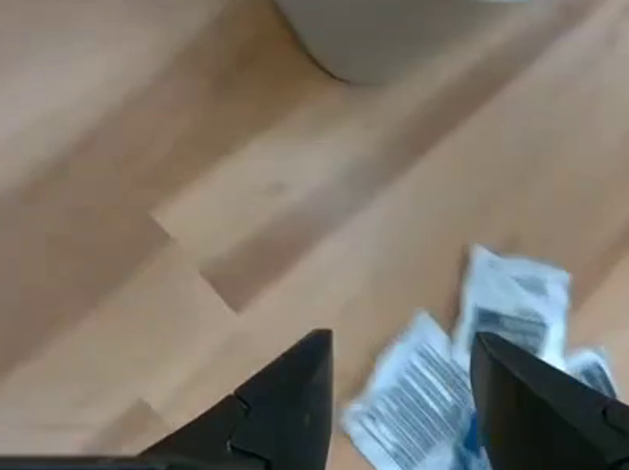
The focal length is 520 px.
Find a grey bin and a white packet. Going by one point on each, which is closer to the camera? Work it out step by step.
Grey bin: pixel (373, 24), depth ~ 14.8 cm
White packet: pixel (404, 420), depth ~ 19.4 cm
Compare the depths: 14.8 < 19.4
Answer: grey bin
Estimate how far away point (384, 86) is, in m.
0.198
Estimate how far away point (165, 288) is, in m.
0.167
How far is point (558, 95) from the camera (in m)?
0.231
